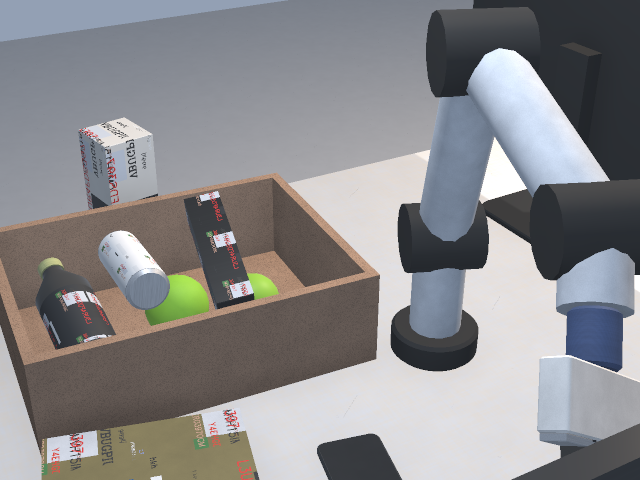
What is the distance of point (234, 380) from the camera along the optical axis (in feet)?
3.452

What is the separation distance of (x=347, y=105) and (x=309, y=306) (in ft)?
11.174

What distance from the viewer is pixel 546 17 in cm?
134.6

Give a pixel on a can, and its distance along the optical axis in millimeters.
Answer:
(134,270), 1082 millimeters

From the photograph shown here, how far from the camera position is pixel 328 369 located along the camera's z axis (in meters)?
1.108

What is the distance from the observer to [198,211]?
1.171 metres

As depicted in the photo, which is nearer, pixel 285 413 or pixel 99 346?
pixel 99 346

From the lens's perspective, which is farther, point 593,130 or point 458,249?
point 593,130

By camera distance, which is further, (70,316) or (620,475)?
(70,316)

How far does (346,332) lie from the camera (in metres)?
1.093

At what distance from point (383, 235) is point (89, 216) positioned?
0.439m

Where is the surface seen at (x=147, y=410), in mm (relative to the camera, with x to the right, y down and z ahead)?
(-187, 185, 1018)

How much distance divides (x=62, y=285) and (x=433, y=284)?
0.433 metres

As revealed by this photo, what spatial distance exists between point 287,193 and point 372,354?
26.0 centimetres

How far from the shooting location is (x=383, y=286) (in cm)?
127.7

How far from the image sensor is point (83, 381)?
37.96 inches

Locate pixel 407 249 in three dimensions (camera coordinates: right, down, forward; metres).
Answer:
(0.099, 0.011, 1.062)

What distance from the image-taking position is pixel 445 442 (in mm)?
1006
